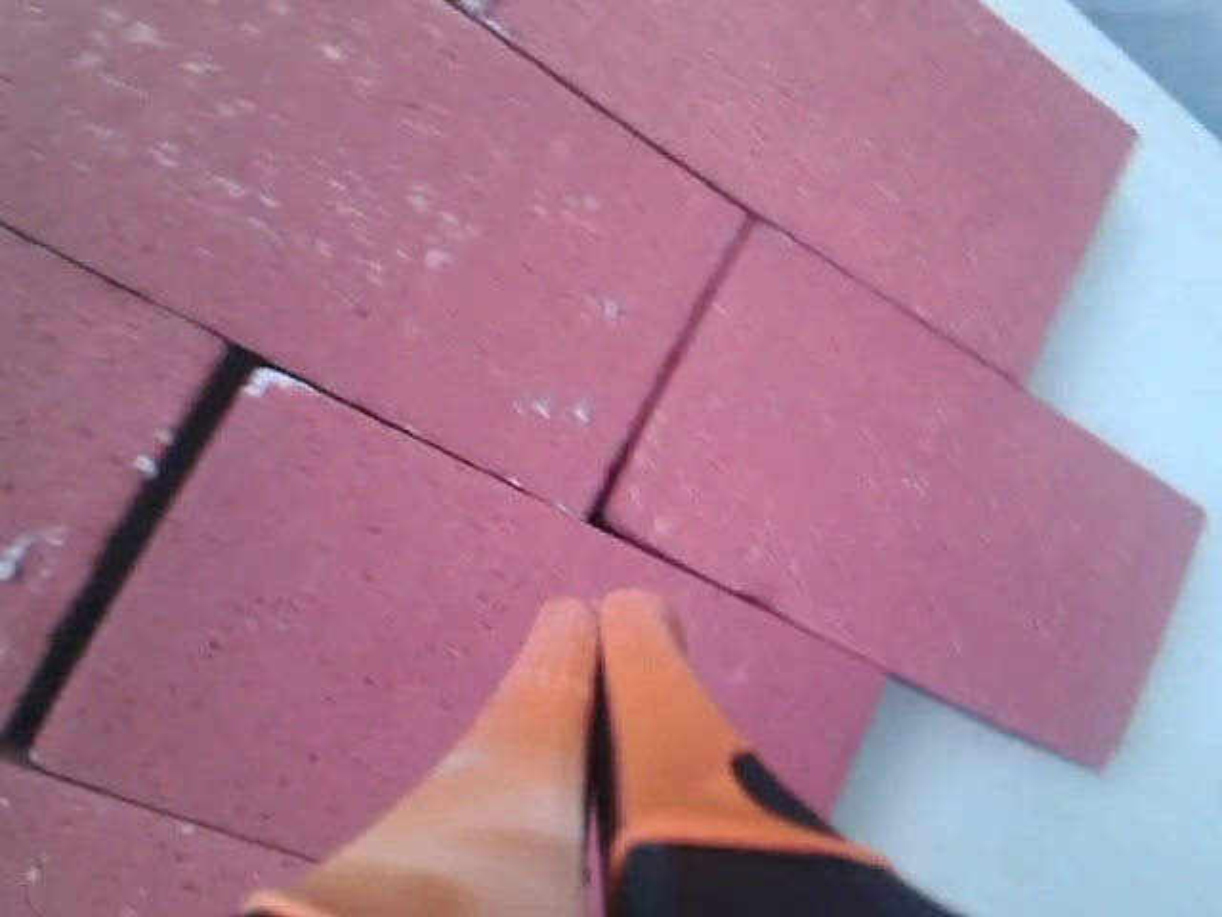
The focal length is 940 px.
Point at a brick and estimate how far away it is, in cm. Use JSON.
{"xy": [829, 463], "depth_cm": 31.1}
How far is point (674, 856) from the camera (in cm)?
6.6
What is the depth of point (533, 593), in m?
0.28
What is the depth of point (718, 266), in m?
0.31
